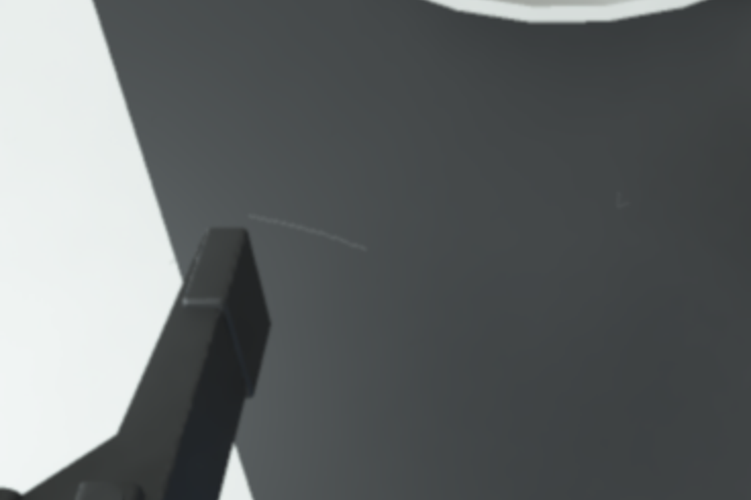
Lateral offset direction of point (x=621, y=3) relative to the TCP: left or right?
right
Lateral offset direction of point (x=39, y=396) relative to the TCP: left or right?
left
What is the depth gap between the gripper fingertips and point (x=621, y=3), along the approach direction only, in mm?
approx. 56 mm
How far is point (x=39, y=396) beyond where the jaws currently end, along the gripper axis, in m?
approx. 0.036 m
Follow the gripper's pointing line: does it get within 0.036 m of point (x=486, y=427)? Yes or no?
no
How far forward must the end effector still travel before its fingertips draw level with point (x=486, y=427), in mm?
approx. 24 mm
